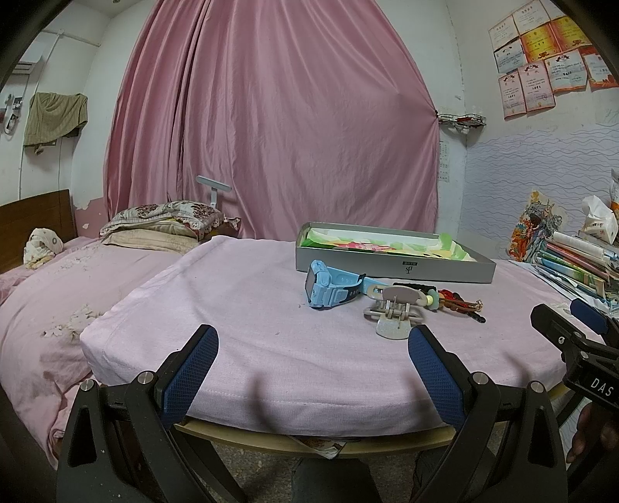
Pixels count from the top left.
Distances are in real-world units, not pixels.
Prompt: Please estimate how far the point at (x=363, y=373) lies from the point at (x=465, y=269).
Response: About 0.276 m

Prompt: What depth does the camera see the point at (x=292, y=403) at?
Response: About 0.131 m

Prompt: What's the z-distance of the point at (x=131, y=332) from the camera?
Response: About 0.166 m

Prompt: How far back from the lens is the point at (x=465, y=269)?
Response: About 0.324 m

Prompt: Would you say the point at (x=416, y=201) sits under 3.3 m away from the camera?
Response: Yes

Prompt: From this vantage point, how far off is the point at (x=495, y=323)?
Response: About 0.216 m

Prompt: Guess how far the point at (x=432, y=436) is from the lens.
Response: About 0.131 m

